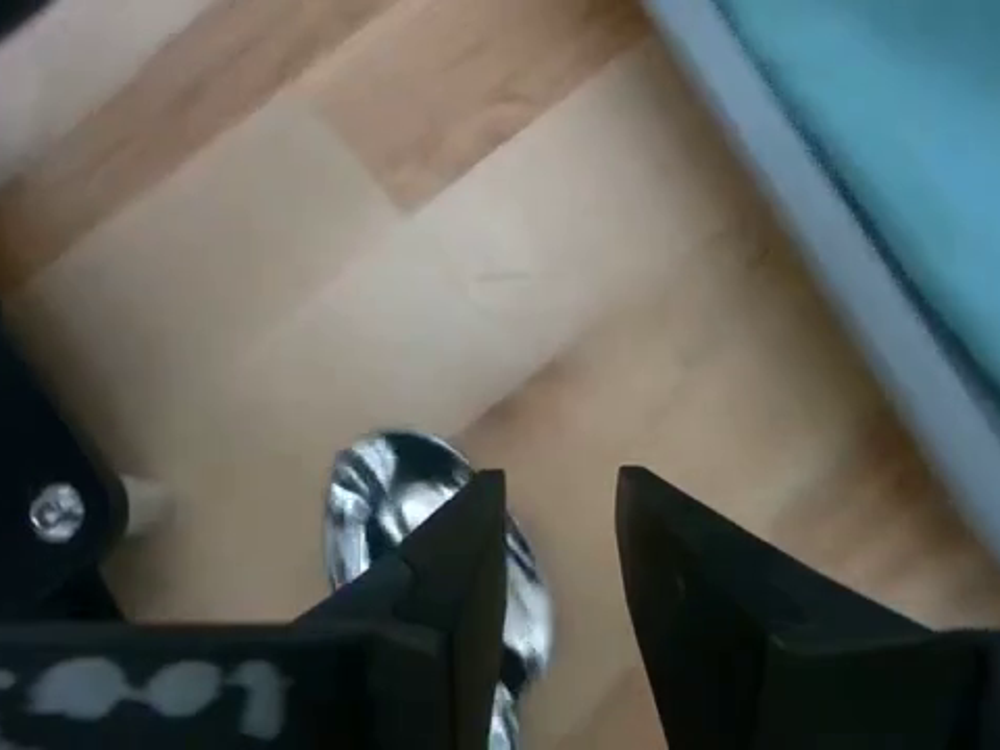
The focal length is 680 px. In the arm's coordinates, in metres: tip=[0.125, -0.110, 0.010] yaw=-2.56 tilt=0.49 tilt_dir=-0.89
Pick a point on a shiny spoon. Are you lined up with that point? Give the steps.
Shiny spoon: pixel (382, 484)
Going straight down, the gripper lands at: (564, 494)
Error right in the image ≈ -0.033 m
Error up in the image ≈ 0.003 m
Image right, in the arm's axes = (cos(yaw), sin(yaw)) = (cos(-2.56), sin(-2.56)) = (-0.836, -0.549)
Image up, in the arm's axes = (-sin(yaw), cos(yaw)) = (0.549, -0.836)
Move = error right * image right + error up * image up = -0.033 * (-0.836, -0.549) + 0.003 * (0.549, -0.836) = (0.029, 0.016) m
Goal = tip + move = (0.125, -0.110) + (0.029, 0.016) = (0.154, -0.094) m
Distance to move = sqrt(0.029^2 + 0.016^2) = 0.033 m
Lined up (within 0.02 m)? 0.033 >= 0.02, so no
